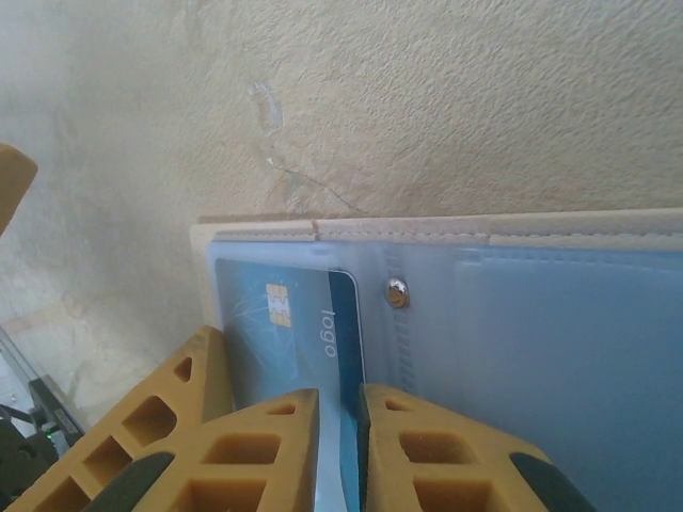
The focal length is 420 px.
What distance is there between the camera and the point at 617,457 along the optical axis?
0.218 ft

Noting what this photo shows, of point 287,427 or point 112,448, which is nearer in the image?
point 287,427

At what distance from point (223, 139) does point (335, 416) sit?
82 mm

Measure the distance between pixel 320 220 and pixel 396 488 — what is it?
0.062m

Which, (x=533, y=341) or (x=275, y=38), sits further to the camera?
(x=275, y=38)

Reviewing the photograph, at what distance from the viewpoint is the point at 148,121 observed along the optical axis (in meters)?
0.146

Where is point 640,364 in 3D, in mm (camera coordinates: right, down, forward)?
(44, 16, 61)

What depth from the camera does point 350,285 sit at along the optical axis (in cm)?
9.5

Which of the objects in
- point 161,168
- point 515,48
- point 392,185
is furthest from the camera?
point 161,168

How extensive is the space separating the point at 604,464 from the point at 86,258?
0.247 meters

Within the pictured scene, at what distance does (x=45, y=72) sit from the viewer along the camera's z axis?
0.656ft

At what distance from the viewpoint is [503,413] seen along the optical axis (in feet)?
0.255

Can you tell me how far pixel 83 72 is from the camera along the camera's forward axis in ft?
0.563

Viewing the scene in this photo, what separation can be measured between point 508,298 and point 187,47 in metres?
0.110

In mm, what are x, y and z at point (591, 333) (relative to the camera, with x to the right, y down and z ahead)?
(39, 12, 64)

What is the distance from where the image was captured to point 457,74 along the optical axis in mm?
72

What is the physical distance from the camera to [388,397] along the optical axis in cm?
8.4
